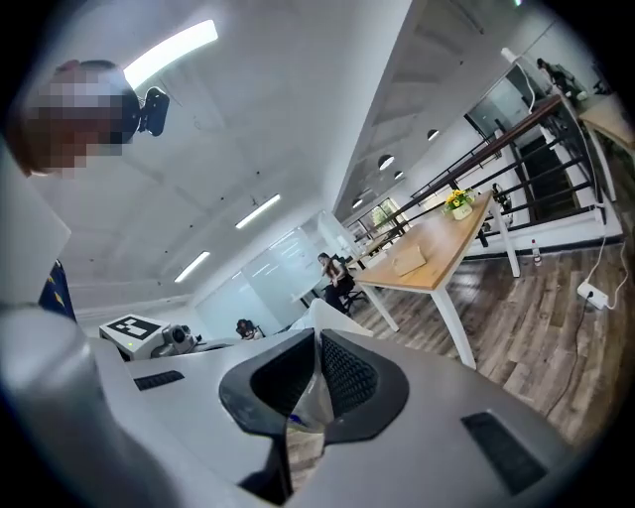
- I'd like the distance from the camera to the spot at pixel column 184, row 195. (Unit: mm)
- It's 2287 mm away.
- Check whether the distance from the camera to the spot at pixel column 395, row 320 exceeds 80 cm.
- Yes
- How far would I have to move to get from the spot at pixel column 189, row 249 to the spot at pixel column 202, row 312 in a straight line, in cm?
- About 195.9 cm apart.
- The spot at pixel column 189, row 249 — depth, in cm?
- It's about 349.6 cm away.
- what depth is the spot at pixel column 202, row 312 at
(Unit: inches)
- It's about 151.3 in away.
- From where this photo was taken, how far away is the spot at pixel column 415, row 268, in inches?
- The camera is 27.3 in from the spot at pixel column 415, row 268.
